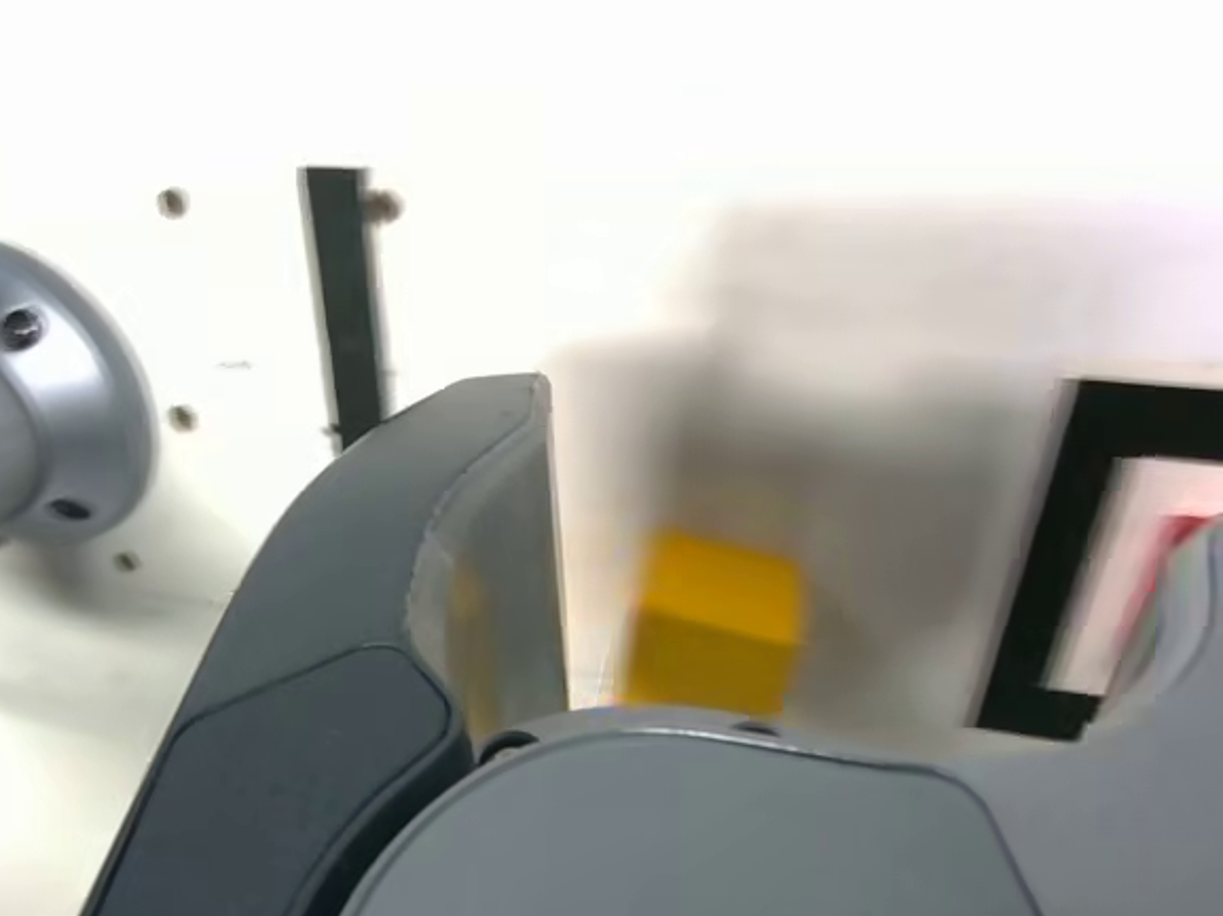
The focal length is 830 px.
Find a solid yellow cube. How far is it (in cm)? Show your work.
Pixel: (718, 616)
Opposite edges: (637, 612), (795, 652)
Size in the image = √((795 - 637)² + (652 - 612)²) = 163 px
True size ≈ 3.8 cm
Depth = focal length · true size / size in the image = 830 · 3.8 / 163 = 19.3 cm
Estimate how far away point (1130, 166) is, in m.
0.17
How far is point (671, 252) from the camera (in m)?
0.20
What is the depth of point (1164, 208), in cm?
17.1
